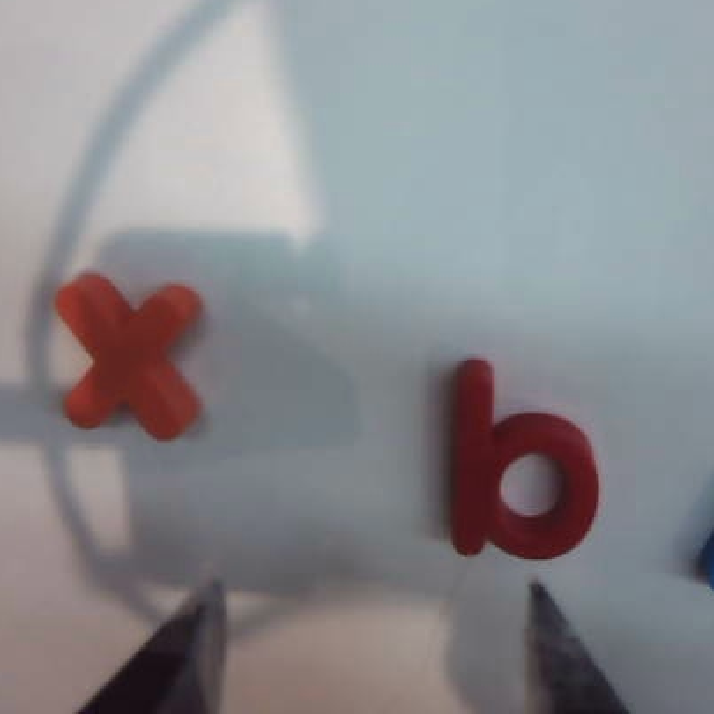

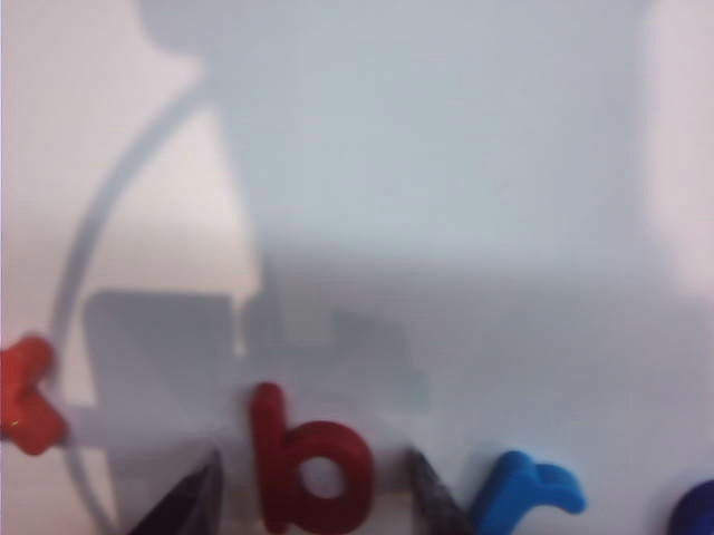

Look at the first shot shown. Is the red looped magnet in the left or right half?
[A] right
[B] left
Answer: A
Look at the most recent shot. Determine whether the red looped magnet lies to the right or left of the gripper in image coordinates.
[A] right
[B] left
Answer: B
